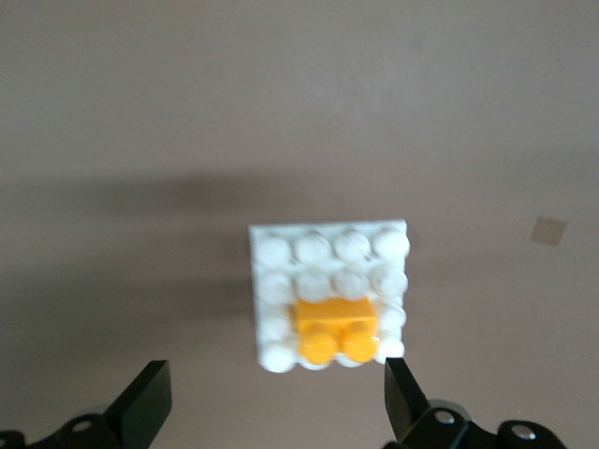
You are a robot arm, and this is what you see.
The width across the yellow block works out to 5.8 cm.
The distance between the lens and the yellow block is 27.1 cm.
